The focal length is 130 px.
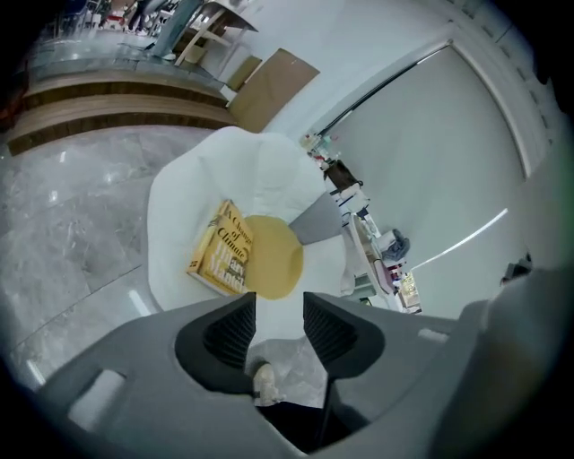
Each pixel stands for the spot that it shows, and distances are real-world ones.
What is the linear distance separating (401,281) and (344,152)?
1500mm

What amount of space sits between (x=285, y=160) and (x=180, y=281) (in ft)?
1.90

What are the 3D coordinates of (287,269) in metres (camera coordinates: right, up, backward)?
(0.006, -0.168, -0.527)

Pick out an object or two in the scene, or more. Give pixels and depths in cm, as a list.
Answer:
- book [222,249]: 30.3 cm

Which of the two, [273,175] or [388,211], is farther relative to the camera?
[388,211]

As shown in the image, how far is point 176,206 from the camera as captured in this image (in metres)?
0.24

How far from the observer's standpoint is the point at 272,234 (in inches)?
22.48

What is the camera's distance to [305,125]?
1023mm

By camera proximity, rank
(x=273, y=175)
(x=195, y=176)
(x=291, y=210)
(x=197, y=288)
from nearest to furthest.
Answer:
(x=197, y=288), (x=195, y=176), (x=273, y=175), (x=291, y=210)

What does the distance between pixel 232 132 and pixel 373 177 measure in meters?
1.25

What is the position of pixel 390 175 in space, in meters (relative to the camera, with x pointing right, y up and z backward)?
(0.961, 0.480, -1.024)

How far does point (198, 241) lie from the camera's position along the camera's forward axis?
270 mm

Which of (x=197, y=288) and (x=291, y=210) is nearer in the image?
(x=197, y=288)

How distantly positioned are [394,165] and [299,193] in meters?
1.04

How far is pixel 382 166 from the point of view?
3.397 feet

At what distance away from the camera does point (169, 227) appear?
0.23 m

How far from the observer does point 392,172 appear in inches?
39.71

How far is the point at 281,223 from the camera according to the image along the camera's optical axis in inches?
26.33
